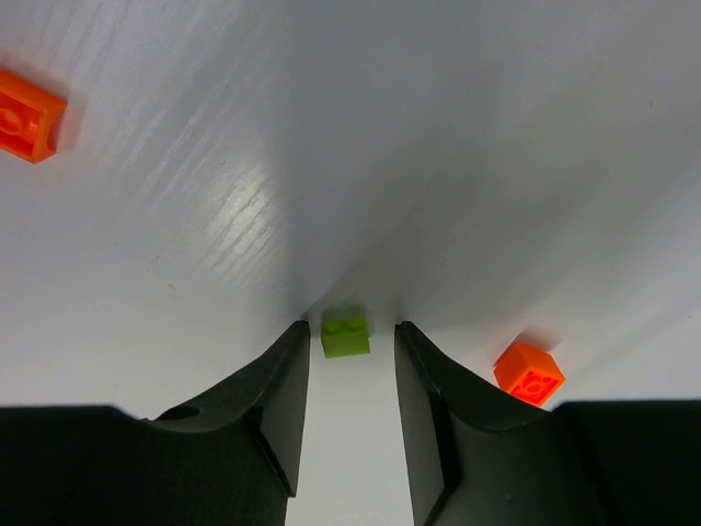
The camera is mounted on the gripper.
The distance separating the green lego at pixel (344, 336) from the fingertips is 0.005 meters.
To be in line with the orange lego at pixel (30, 112), the fingertips should slide 0.078 meters left.
Counting only the direction the gripper points, the orange lego at pixel (30, 112) is ahead of the jaw tips by 0.017 meters.
